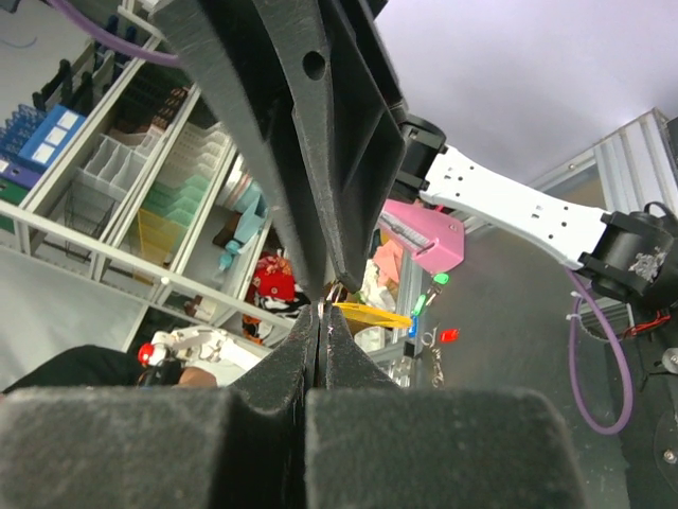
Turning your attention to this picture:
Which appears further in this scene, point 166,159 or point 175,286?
point 166,159

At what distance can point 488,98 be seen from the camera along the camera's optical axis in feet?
2.15

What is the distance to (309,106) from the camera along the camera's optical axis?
0.15 metres

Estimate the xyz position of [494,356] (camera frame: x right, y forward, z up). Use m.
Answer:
(0.251, 0.682, -0.165)

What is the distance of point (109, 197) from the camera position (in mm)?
1963

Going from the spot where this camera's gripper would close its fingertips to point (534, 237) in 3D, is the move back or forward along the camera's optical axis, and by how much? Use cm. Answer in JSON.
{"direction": "forward", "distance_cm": 31.0}

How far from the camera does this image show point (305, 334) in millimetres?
109

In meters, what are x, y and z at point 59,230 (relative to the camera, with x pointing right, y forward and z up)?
(-1.137, 1.658, 0.105)

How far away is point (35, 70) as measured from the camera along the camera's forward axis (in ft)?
7.21

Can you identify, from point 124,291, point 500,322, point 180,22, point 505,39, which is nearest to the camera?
point 180,22

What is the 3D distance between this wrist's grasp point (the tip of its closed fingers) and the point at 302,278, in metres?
0.02

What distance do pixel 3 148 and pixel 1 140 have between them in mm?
70

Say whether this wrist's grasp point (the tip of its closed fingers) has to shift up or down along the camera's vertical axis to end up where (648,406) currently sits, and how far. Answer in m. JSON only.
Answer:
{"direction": "down", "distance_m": 0.149}

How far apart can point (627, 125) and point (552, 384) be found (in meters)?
0.42

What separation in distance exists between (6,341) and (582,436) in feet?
7.85

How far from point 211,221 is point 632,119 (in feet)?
7.09

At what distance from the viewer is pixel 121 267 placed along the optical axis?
2.15 meters

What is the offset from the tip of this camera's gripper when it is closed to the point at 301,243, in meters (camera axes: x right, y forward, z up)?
(-0.010, 0.013, 0.025)

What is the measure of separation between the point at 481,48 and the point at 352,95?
20.84 inches

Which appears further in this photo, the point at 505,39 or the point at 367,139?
the point at 505,39

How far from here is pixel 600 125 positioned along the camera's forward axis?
65.8 cm

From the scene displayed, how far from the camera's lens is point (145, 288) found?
217.4 centimetres

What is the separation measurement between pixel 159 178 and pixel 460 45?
194.7 centimetres

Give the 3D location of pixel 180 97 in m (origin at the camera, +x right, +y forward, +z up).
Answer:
(-0.911, 2.334, 0.902)

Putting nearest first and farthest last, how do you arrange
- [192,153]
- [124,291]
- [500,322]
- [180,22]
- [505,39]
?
[180,22] < [505,39] < [500,322] < [124,291] < [192,153]

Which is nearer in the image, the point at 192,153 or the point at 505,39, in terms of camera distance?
the point at 505,39

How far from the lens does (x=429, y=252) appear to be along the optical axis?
0.86 meters
